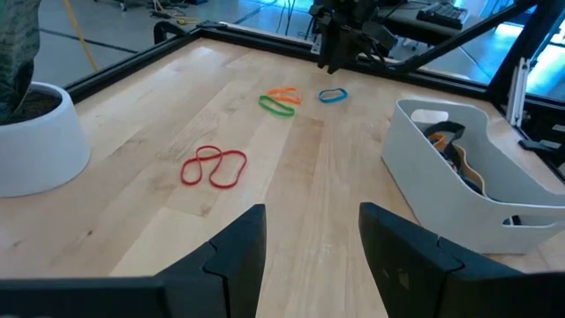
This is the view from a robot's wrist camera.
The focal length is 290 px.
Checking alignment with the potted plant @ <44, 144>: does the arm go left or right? left
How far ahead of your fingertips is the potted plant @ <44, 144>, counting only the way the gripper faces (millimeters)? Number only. 146
